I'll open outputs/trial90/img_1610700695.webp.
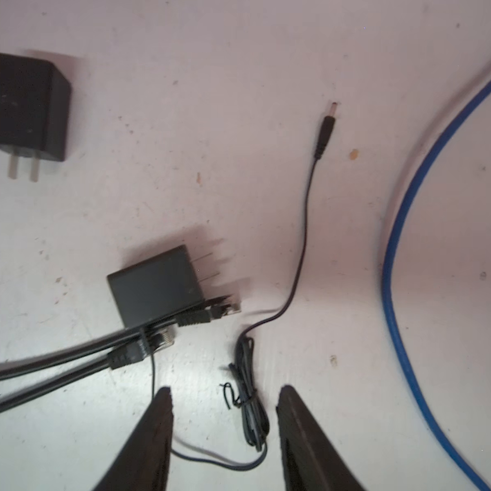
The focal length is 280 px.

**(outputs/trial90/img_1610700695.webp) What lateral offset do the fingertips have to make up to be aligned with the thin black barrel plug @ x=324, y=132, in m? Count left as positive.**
-0.07

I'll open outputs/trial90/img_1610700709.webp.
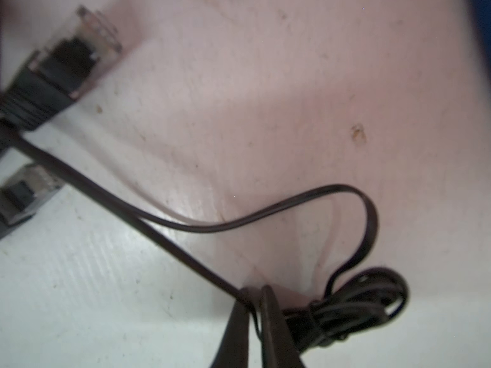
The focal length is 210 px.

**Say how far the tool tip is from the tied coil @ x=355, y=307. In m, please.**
0.05

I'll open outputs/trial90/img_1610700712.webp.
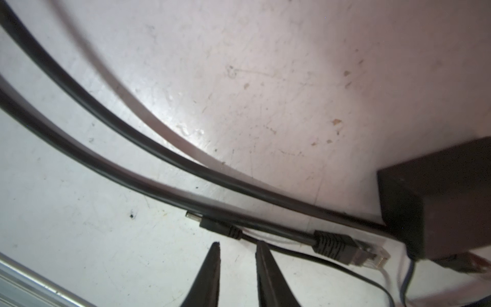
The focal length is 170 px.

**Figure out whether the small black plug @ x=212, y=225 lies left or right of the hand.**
left

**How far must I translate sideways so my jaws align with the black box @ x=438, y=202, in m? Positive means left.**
-0.08

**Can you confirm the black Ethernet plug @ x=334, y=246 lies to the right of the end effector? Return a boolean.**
true

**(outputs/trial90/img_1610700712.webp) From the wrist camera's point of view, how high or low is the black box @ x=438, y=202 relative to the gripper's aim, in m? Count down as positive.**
-0.04

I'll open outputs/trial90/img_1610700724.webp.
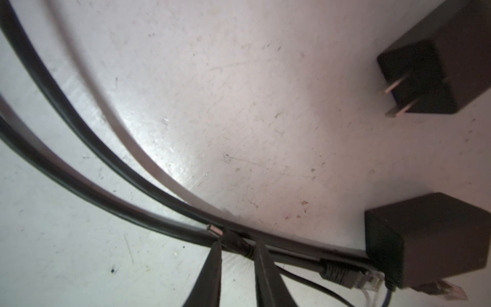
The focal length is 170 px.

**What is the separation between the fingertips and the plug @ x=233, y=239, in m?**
0.01

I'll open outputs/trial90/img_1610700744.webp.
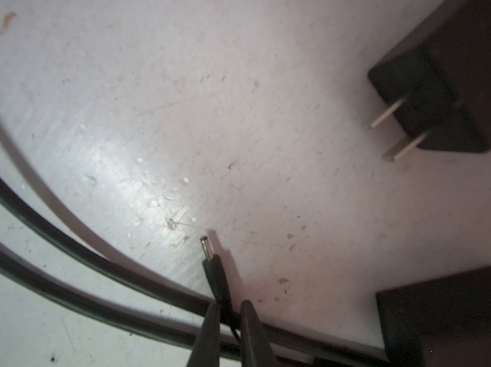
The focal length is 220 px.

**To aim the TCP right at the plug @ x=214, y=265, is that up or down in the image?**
up

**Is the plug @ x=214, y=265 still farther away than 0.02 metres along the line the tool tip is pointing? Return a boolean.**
false

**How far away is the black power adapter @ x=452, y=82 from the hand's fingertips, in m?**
0.10

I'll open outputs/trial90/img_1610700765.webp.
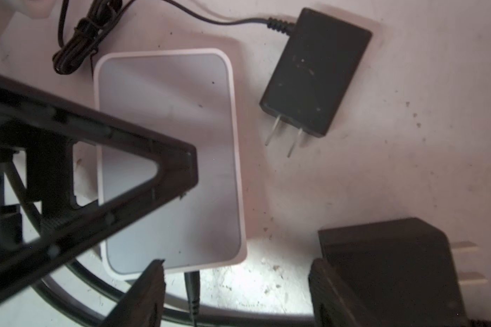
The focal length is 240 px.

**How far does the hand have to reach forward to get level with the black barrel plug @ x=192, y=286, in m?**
0.02

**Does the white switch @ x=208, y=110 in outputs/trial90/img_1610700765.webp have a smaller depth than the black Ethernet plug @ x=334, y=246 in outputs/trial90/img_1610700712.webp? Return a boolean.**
false

